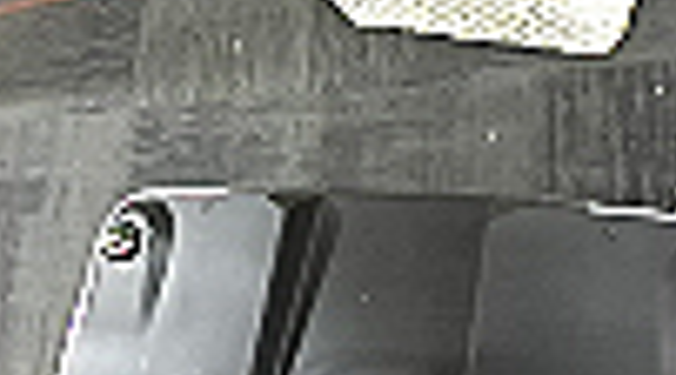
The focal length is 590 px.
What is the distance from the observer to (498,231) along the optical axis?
1.533 ft

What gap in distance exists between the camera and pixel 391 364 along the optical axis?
1.574 ft

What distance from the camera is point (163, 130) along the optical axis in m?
1.005

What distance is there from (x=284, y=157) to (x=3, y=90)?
2.345ft

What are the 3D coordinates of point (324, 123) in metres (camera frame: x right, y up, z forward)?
(-0.017, 0.093, 0.848)

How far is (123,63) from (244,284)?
0.691 m

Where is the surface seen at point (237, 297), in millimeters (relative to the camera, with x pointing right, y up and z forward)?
(-87, -97, 537)

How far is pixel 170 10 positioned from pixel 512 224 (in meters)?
0.800

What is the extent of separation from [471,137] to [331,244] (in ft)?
0.952

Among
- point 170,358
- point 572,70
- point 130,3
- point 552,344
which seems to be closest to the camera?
point 552,344

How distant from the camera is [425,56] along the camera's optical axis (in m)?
0.782

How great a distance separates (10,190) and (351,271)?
916 mm

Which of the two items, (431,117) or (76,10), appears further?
(76,10)

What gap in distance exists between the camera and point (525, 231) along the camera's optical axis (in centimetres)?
44.6

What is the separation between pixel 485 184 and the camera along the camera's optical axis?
2.350 ft

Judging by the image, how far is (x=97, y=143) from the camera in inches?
42.46

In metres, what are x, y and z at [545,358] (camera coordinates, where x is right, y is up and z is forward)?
(0.147, -0.120, 0.408)

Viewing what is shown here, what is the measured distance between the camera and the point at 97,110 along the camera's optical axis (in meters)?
1.094

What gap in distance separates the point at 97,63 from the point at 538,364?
38.58 inches

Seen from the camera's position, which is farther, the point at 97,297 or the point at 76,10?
the point at 76,10

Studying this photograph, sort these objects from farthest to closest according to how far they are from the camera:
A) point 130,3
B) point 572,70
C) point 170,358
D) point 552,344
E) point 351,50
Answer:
1. point 130,3
2. point 351,50
3. point 572,70
4. point 170,358
5. point 552,344

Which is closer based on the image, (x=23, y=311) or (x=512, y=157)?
(x=512, y=157)

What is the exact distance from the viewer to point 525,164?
69.5 cm
